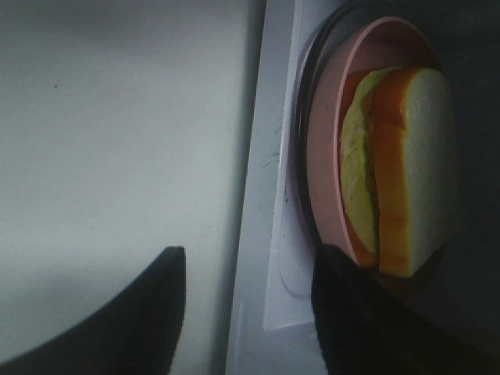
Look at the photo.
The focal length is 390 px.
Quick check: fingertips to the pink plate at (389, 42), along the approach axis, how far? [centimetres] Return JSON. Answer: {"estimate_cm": 21.5}
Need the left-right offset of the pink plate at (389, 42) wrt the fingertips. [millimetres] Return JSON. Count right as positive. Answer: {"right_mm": 111}
